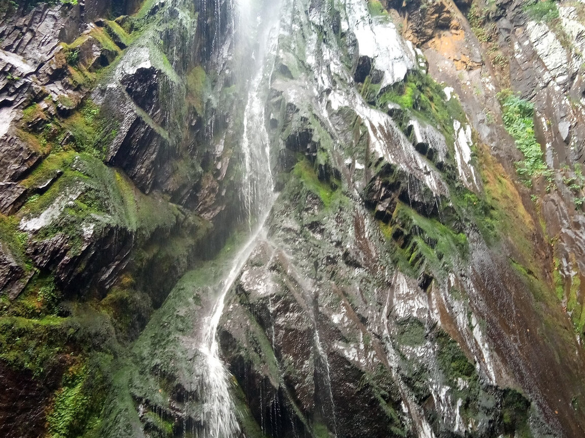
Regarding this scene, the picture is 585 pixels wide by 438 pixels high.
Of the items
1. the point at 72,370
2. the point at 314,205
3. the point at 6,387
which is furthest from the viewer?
the point at 314,205

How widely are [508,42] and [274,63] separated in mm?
12992

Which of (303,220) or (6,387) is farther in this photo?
(303,220)

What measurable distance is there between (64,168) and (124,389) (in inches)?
202

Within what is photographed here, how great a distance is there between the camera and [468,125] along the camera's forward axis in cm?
1531

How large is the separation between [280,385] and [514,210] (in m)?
10.4

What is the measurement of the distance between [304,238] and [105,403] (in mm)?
5934

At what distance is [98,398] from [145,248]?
363 centimetres

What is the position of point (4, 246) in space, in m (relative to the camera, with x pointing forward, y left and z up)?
(6.89, 5.50, -0.52)

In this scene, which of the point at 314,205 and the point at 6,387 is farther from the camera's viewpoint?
the point at 314,205

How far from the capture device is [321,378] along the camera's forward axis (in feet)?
26.1

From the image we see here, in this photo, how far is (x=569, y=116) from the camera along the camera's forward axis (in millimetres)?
15547

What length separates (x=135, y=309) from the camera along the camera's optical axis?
9117mm

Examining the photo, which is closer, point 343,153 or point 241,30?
point 343,153

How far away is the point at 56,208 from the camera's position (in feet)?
25.6

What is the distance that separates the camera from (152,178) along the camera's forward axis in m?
10.5

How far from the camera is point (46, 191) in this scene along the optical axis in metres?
7.92

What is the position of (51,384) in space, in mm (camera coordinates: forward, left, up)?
(6707, 4475, -3059)

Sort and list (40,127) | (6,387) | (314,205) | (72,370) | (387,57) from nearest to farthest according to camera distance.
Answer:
(6,387), (72,370), (40,127), (314,205), (387,57)

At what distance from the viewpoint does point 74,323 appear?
24.3 feet

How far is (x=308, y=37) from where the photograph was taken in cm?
1688

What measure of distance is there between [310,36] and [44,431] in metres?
17.0

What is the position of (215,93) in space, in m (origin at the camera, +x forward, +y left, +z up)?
(14.05, 2.98, 4.87)
